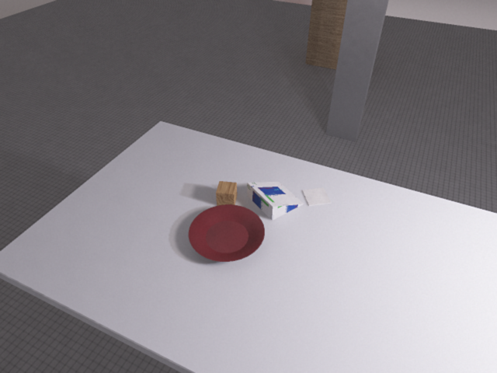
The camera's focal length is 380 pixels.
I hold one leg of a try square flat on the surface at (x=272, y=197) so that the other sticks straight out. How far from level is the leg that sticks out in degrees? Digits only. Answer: 66
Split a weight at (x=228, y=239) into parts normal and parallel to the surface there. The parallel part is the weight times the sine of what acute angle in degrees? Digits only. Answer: 0
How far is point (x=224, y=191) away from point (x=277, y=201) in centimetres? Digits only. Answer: 13
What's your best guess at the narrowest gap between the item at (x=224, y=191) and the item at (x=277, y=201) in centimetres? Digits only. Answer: 3
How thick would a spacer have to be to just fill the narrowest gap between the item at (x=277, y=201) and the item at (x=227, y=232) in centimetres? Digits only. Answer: 3
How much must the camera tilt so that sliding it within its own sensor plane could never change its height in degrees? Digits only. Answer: 49
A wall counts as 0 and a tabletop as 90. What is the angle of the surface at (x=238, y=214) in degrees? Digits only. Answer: 62
